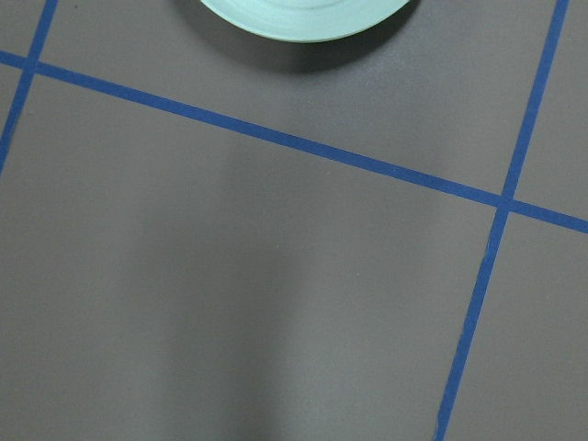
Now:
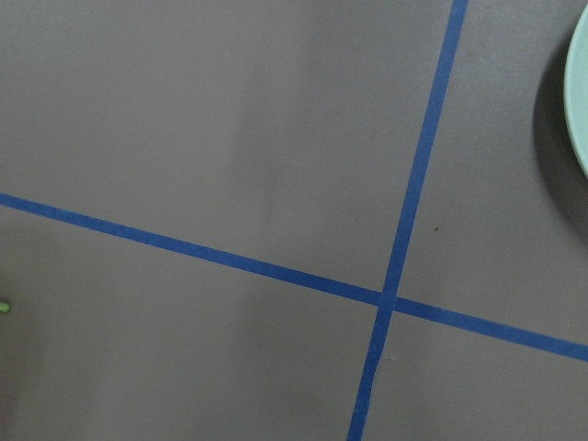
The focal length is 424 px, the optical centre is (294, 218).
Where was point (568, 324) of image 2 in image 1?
[170, 86]
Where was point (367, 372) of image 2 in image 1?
[9, 125]
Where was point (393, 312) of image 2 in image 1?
[35, 75]
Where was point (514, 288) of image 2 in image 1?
[132, 57]
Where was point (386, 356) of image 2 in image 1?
[26, 111]
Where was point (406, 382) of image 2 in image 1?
[41, 133]
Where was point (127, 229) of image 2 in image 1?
out of view
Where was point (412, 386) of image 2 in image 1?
[46, 136]
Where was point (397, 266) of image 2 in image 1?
[41, 36]
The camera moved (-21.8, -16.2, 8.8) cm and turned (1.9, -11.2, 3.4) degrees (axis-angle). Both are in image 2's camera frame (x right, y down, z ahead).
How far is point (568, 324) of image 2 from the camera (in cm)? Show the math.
Same point in image 1: (170, 86)
Lens distortion: small
Without the rotation = (170, 86) rotated by (-1.9, 11.2, -3.4) degrees = (250, 111)
Parallax in x = 250 − 568 = -318 px
Pixels from centre = 250 − 294 = -44 px
Depth = (focal length × move right − pixels from centre × move ahead) / parallax = (424 × (-21.8) − (-44) × 8.8) / (-318) = (-9243.2 − (-387.2)) / (-318) = -8856 / (-318) = 27.8 cm
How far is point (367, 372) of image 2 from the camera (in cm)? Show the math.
Same point in image 1: (9, 125)
Lens distortion: small
Without the rotation = (9, 125) rotated by (-1.9, 11.2, -3.4) degrees = (114, 161)
Parallax in x = 114 − 367 = -253 px
Pixels from centre = 114 − 294 = -180 px
Depth = (focal length × move right − pixels from centre × move ahead) / parallax = (424 × (-21.8) − (-180) × 8.8) / (-253) = (-9243.2 − (-1584)) / (-253) = -7659.2 / (-253) = 30.3 cm
